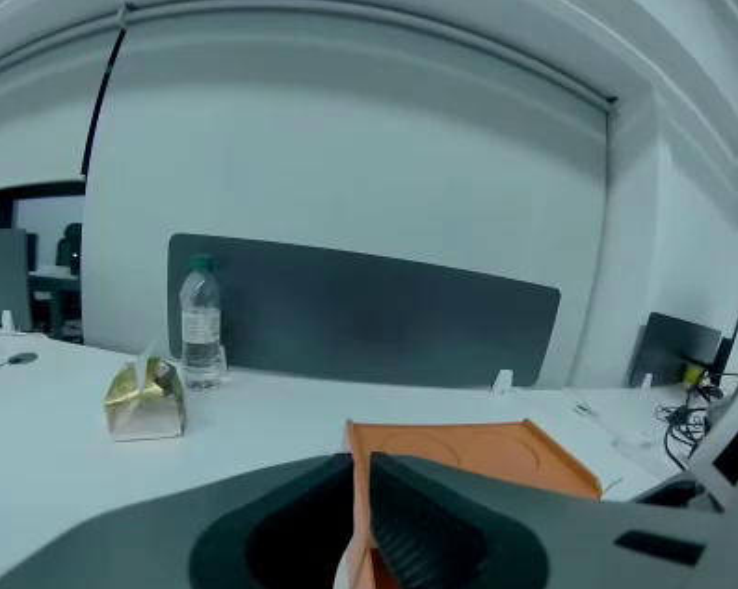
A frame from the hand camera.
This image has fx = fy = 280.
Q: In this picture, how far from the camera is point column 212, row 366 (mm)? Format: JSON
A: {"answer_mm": 435}
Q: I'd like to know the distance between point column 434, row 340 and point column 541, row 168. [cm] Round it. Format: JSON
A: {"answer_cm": 72}
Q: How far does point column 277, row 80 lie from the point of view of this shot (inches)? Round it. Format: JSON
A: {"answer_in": 27}
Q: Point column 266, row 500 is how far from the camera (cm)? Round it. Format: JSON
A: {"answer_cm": 6}
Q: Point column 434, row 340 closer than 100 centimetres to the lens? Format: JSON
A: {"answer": true}
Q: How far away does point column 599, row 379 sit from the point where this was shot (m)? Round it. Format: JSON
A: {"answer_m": 0.81}
